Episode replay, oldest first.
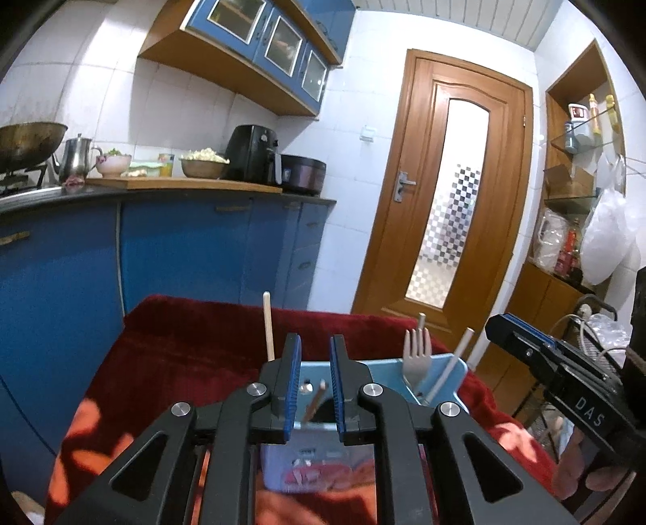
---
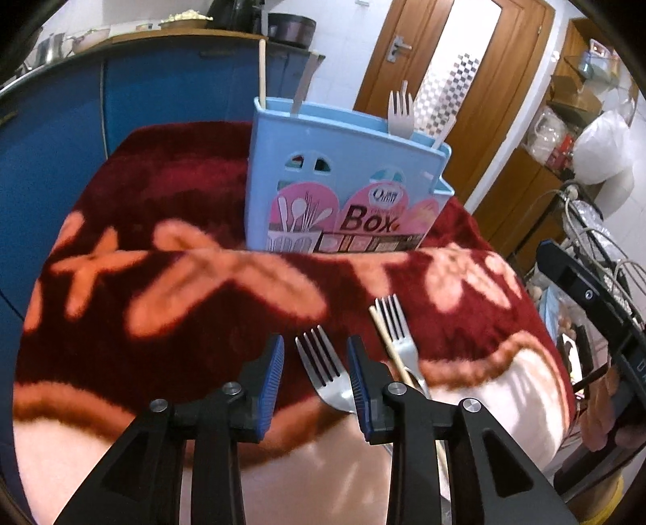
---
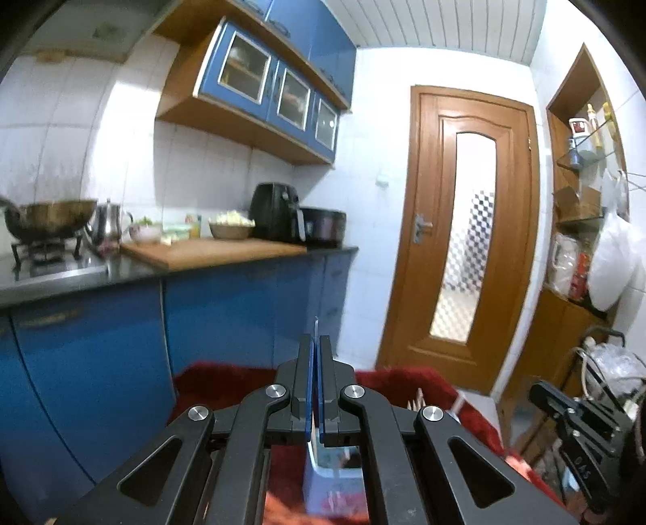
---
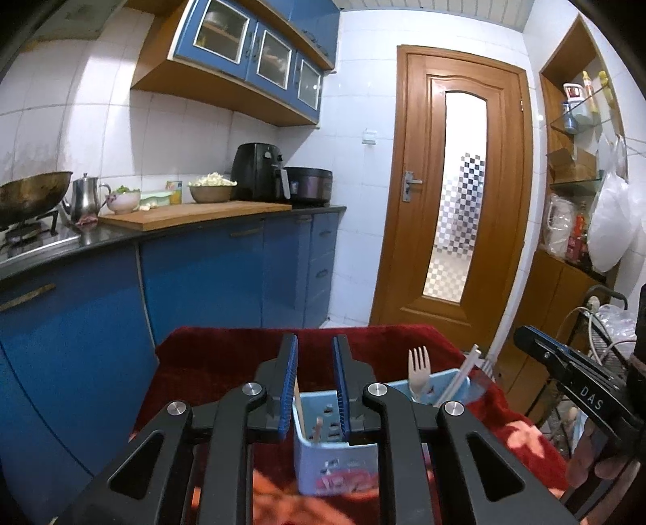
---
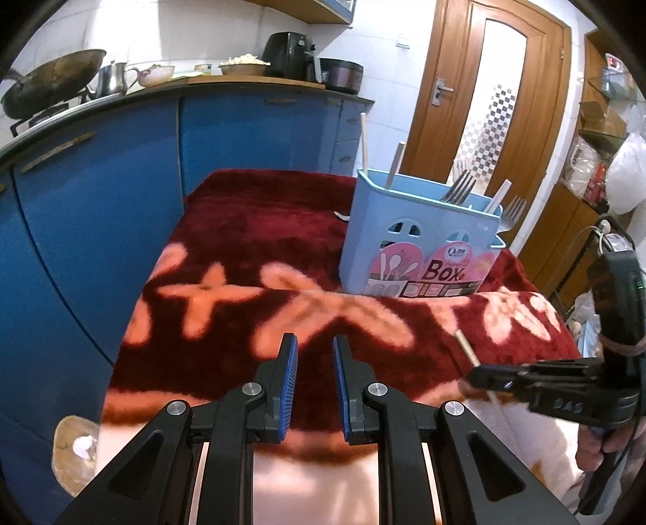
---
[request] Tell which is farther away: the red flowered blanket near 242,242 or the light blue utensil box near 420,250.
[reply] the red flowered blanket
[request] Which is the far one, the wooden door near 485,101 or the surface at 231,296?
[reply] the wooden door near 485,101
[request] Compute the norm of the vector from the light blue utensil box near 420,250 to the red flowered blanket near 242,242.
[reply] 0.195 m
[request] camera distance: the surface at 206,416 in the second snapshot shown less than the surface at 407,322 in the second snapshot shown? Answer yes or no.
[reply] yes
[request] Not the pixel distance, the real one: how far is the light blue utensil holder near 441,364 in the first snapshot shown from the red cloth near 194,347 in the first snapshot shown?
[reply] 0.308 m
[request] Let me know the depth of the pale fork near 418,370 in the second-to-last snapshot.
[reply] 0.229 m
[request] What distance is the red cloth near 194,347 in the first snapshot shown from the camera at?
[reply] 0.305 m
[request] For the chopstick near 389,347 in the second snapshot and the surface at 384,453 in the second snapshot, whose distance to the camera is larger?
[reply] the chopstick near 389,347 in the second snapshot
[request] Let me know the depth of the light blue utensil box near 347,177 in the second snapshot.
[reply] 0.162 m
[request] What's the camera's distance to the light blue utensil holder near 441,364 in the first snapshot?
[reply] 0.222 m
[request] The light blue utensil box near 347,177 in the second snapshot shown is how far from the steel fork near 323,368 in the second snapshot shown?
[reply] 0.126 m
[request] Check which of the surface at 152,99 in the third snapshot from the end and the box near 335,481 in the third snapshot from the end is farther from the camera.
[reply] the surface at 152,99 in the third snapshot from the end
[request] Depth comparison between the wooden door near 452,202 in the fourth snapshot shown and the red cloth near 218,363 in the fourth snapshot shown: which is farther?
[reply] the wooden door
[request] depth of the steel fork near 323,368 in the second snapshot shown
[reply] 0.145 m
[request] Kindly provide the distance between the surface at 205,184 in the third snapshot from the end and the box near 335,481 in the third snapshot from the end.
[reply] 1.224 m
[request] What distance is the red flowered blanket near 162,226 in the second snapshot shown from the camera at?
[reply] 0.199 m
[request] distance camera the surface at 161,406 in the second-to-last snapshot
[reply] 0.258 m
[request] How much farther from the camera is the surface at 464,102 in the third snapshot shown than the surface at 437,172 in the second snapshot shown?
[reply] 0.903 m
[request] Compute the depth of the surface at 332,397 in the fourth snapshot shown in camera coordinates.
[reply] 0.213 m
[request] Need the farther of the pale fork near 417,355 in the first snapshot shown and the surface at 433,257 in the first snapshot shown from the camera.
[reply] the surface at 433,257 in the first snapshot shown
